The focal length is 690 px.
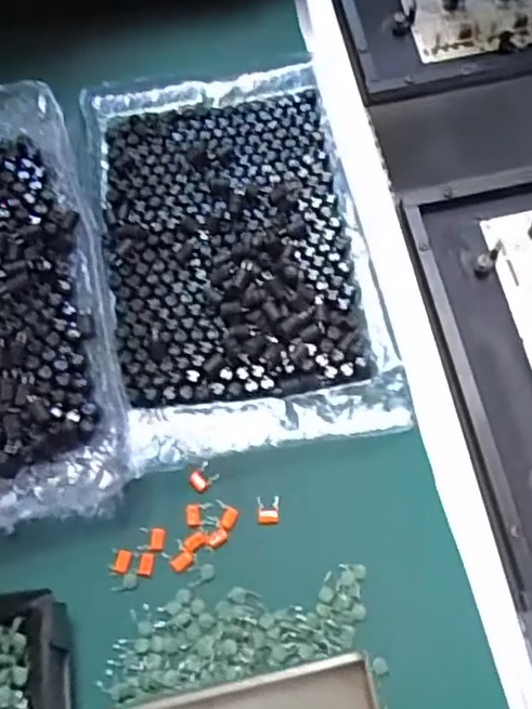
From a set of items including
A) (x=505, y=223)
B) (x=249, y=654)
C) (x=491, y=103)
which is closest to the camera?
(x=249, y=654)

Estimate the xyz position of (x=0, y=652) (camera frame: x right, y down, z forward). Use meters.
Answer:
(-0.120, 0.135, 0.317)

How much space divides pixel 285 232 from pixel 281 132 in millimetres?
81

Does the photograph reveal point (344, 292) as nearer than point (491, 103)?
Yes

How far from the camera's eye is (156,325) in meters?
0.41

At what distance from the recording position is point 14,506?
0.36 metres

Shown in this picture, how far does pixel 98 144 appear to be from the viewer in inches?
18.24

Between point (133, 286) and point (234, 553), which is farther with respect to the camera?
point (133, 286)

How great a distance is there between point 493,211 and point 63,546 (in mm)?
337

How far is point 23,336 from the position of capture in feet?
1.28

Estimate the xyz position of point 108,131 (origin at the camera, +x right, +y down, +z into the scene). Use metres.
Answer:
(-0.108, -0.154, 0.469)

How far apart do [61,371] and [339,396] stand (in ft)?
0.52

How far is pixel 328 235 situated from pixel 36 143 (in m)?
0.20

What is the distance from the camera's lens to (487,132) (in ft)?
1.99

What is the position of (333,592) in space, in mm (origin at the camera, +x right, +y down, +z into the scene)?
(36, 128, 370)

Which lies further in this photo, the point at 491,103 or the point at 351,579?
the point at 491,103

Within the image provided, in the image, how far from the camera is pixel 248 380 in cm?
40.3

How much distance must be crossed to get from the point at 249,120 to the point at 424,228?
0.14m

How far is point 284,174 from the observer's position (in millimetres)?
450

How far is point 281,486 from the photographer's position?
0.39 meters

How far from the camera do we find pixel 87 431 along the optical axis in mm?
372

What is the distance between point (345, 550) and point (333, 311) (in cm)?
13.8

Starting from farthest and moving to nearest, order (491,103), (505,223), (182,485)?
(491,103), (505,223), (182,485)
